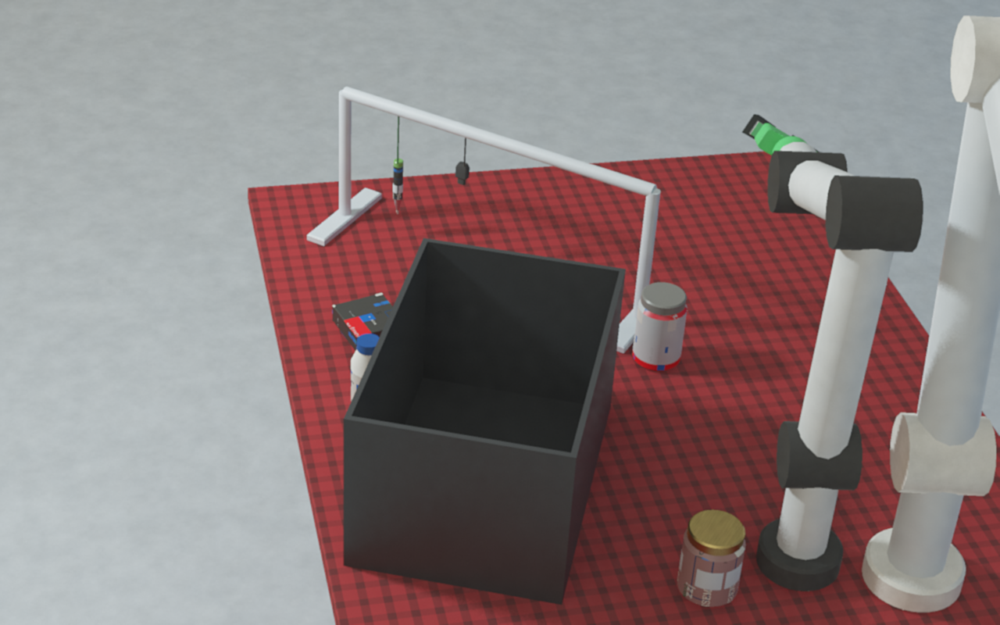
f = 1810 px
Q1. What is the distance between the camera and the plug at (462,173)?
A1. 2.57 metres.

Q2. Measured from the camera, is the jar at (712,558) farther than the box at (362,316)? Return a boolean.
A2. False

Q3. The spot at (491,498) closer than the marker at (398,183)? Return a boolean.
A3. True

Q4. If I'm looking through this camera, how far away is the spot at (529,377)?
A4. 2.38 metres.

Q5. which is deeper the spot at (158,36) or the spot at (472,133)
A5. The spot at (158,36).

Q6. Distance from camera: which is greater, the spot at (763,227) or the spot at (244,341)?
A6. The spot at (244,341).

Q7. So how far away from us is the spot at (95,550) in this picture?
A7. 3.38 metres.

